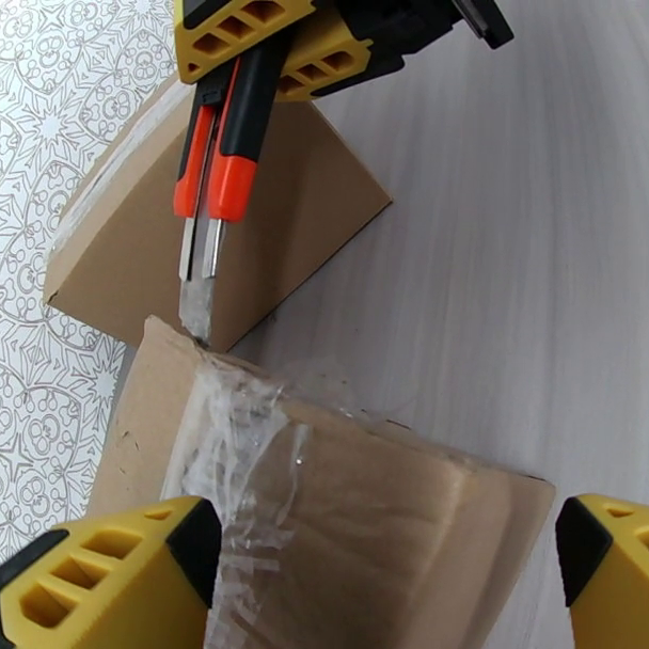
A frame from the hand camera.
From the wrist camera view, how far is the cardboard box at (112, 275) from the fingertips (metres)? About 0.260 meters from the cardboard box at (112, 275).
